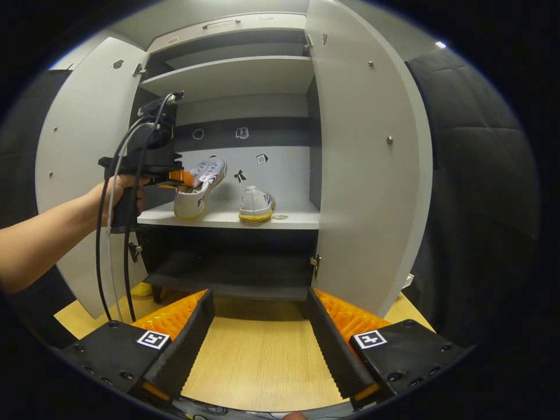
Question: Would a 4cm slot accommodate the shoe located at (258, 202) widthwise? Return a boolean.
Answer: false

